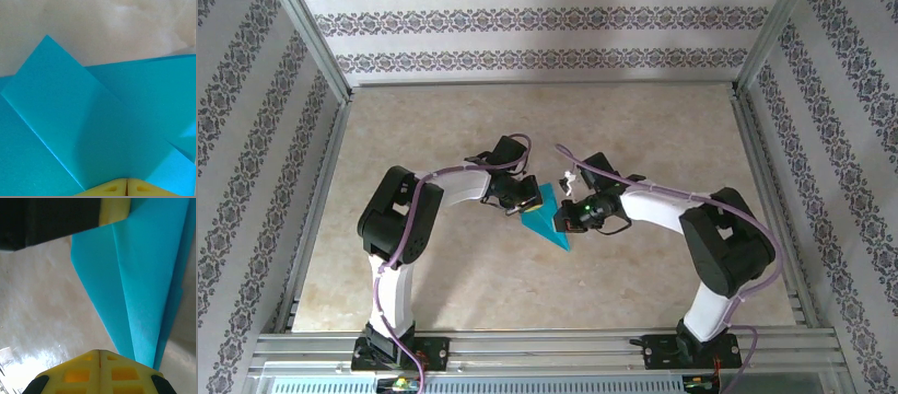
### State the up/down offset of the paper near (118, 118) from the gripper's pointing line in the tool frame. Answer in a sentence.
Jog 37 millimetres up.

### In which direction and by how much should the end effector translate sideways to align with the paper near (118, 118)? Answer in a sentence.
My estimate is 3 millimetres left.

